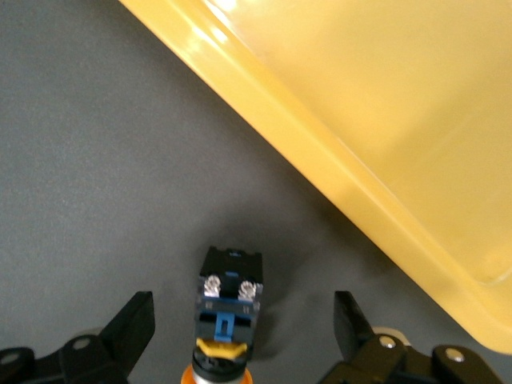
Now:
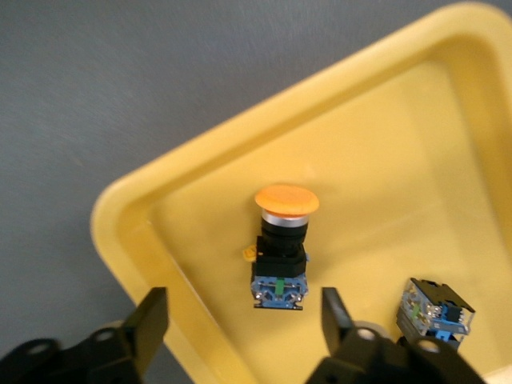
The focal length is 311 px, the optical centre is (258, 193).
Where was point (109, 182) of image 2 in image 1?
out of view
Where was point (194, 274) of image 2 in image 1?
out of view
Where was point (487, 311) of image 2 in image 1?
out of view
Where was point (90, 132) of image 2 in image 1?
out of view
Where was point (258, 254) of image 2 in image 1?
out of view
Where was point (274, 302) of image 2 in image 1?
out of view
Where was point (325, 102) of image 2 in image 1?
out of view
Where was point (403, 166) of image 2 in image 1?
out of view
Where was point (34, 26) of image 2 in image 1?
out of view
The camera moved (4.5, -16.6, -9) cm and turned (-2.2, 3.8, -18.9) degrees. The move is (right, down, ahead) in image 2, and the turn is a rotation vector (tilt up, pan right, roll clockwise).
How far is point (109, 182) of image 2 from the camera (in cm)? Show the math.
Same point in image 1: out of view, so can't triangulate
Depth by eye ~ 20.7 cm
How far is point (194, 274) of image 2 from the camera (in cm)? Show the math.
Same point in image 1: out of view, so can't triangulate
Depth by eye ~ 22.2 cm
